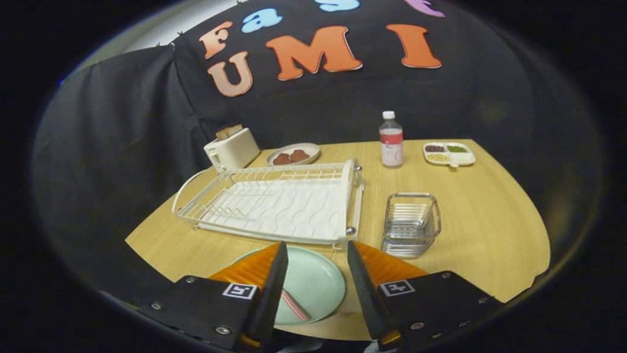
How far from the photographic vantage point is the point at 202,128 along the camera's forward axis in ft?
2.982

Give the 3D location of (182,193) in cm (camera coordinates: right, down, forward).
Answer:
(-51.5, 7.6, 64.7)

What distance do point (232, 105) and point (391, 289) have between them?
899 millimetres

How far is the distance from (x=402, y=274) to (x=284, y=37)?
0.752 metres

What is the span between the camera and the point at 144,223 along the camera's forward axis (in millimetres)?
556

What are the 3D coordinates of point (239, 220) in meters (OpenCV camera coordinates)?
(-0.175, 0.119, 0.430)

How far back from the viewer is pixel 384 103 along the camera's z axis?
1.927 ft

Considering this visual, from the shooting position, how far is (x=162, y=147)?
788 mm

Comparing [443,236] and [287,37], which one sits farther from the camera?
[287,37]

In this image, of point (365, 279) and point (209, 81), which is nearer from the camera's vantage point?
point (365, 279)

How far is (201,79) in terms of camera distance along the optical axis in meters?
0.705

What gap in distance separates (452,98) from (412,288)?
2.284 feet

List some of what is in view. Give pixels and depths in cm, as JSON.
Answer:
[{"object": "plate", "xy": [312, 281], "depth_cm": 27.1}, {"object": "spoon", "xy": [295, 306], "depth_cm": 23.0}]

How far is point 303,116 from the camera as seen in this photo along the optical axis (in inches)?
27.90

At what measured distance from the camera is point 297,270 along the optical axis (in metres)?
0.296

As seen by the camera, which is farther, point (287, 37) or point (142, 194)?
point (142, 194)

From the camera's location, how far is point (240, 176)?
645 mm

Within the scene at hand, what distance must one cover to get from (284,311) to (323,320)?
63 mm
